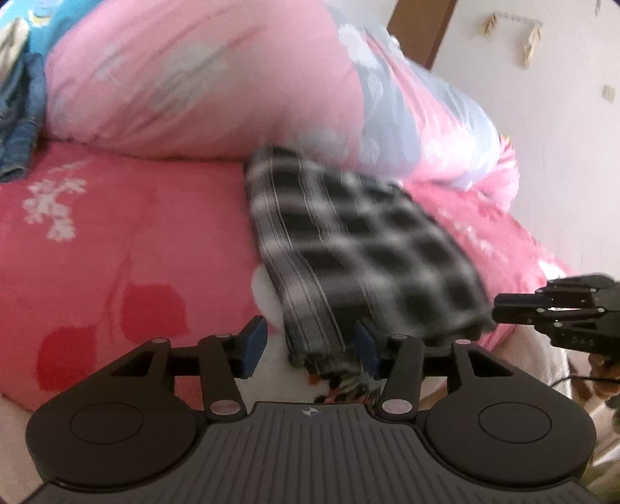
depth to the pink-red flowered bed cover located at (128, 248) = 19.5 centimeters
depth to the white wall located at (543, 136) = 113.5 centimeters
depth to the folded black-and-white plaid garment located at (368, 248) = 25.0 centimeters
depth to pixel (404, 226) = 30.0 centimeters
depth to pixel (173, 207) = 25.8 centimeters
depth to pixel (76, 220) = 19.6 centimeters
